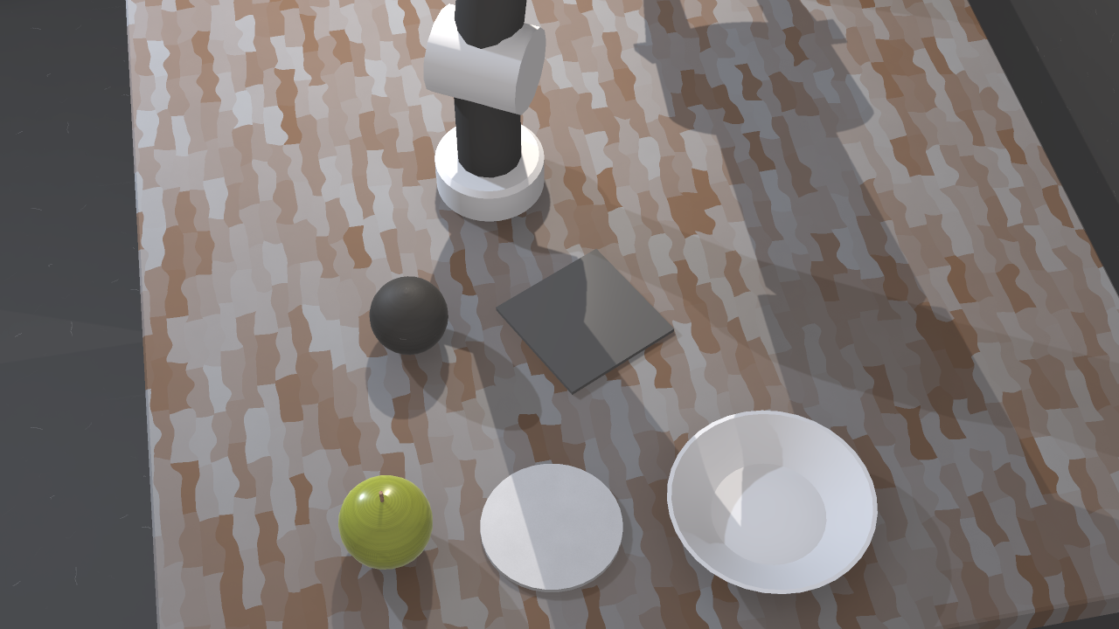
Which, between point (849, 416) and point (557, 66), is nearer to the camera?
point (849, 416)

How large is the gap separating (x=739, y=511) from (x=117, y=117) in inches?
57.63

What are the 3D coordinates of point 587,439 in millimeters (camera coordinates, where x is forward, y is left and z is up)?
(1114, -20, -88)

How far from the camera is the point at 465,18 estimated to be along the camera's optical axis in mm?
1107

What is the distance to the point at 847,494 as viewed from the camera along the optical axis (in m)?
1.073

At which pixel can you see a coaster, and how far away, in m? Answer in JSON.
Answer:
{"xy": [551, 528], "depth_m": 1.067}

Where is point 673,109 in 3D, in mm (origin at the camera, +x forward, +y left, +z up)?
(1304, -94, 169)

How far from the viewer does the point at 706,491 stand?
108.2cm

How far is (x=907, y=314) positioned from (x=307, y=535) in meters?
0.470

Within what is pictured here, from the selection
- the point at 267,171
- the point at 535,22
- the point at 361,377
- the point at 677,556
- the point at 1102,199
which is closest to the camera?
the point at 677,556

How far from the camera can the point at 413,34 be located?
4.444 ft

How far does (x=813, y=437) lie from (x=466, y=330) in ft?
0.873

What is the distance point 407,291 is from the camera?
1.119 meters

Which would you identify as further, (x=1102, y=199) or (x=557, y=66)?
(x=1102, y=199)

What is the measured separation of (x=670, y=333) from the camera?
3.831 feet

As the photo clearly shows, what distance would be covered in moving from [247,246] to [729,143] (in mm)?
393

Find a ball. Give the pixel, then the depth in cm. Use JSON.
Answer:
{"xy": [408, 315], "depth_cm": 111.4}

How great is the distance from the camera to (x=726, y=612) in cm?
103.5

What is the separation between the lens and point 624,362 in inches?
45.39
